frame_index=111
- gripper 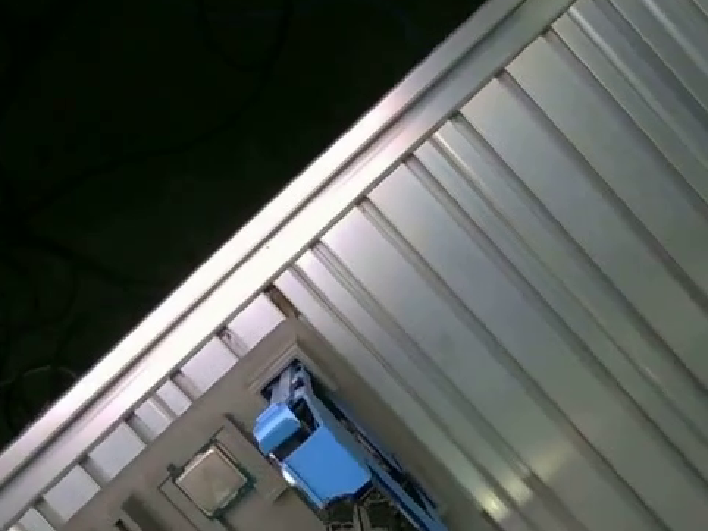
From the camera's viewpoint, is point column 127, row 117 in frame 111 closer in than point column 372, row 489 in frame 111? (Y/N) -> N
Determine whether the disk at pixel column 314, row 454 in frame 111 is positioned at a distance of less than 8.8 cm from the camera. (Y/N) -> N
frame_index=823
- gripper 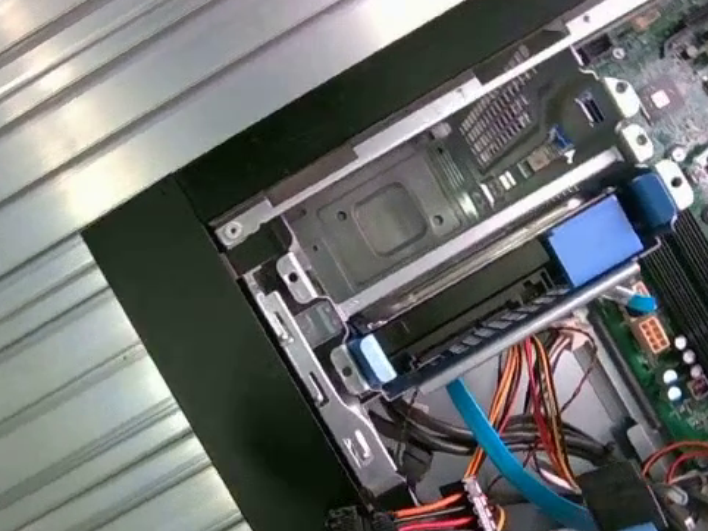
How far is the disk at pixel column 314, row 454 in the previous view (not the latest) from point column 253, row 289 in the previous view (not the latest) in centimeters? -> approximately 17.1 cm
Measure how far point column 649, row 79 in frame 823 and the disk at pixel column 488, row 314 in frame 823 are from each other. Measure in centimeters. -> approximately 22.9 cm
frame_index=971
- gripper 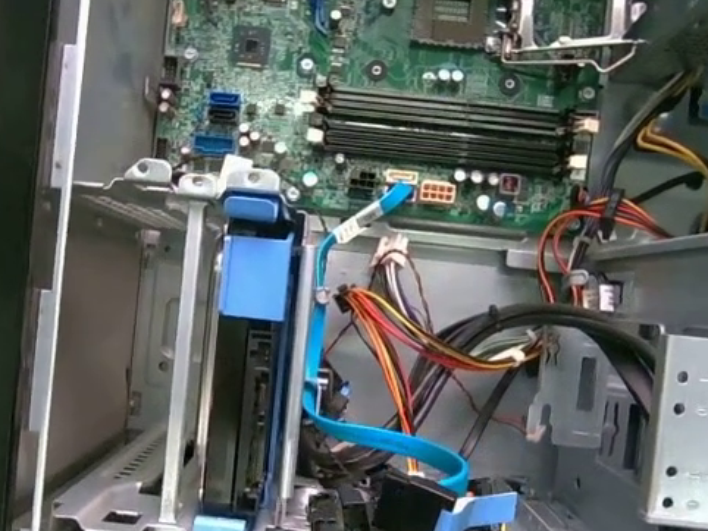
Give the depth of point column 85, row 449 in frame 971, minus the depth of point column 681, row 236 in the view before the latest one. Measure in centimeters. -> -8.6 cm
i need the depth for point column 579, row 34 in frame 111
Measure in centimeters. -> approximately 38.8 cm
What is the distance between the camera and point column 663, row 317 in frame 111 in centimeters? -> approximately 38.6 cm
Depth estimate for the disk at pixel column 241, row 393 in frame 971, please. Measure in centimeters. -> approximately 19.1 cm
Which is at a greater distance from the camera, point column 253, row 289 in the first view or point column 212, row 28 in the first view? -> point column 212, row 28 in the first view
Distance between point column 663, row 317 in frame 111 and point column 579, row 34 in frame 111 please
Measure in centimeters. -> approximately 18.9 cm
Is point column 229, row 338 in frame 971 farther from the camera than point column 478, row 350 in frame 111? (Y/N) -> N
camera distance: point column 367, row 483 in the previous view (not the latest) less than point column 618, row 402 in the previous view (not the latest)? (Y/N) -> Y
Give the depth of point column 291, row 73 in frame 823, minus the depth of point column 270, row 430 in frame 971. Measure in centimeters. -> 17.1 cm
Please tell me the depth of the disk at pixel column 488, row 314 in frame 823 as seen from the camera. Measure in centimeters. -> approximately 20.3 cm
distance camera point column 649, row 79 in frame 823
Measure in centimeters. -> approximately 35.2 cm
